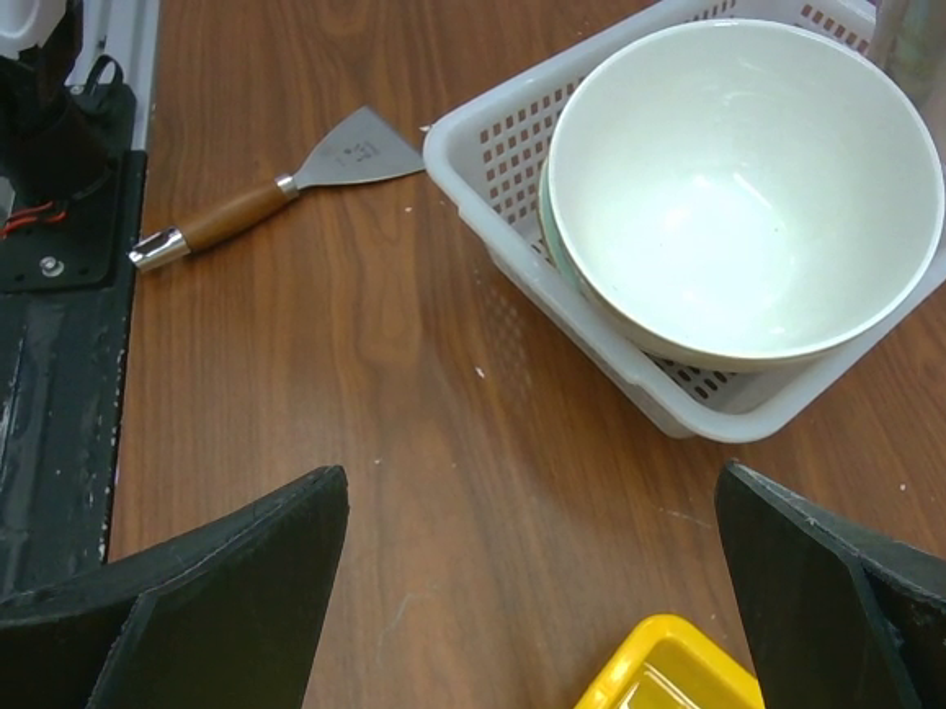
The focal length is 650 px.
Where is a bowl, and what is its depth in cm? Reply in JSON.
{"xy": [745, 205], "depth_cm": 35.9}
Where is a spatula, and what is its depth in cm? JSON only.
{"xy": [365, 151], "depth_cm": 50.4}
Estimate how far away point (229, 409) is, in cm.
40.6
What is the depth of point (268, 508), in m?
0.112
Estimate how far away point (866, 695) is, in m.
0.082
